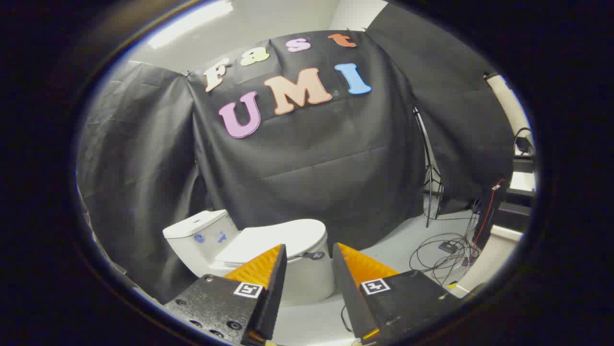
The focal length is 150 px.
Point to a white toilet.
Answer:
(307, 278)

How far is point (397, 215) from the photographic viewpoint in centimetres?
86.1

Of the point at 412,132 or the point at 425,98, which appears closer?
the point at 425,98

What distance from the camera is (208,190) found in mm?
823

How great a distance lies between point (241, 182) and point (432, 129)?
3.985 ft

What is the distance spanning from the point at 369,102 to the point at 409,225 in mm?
938

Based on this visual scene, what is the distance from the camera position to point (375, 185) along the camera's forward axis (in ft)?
2.667

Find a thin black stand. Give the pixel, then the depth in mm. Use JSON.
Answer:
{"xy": [430, 174], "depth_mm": 840}

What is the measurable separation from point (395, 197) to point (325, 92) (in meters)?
0.822

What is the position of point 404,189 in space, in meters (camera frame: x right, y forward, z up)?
(0.583, 0.845, -0.091)

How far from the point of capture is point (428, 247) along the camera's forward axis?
1.799 ft

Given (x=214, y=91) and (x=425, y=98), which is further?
(x=214, y=91)

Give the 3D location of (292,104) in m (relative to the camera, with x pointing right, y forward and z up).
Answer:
(-0.109, 0.791, 0.475)

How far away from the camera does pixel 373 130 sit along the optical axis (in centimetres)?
76.8

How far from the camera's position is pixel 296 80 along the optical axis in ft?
2.527

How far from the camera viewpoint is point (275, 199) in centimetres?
84.7

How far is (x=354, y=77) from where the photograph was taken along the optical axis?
0.738 m

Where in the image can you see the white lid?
(278, 240)

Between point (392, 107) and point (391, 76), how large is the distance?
0.286 meters
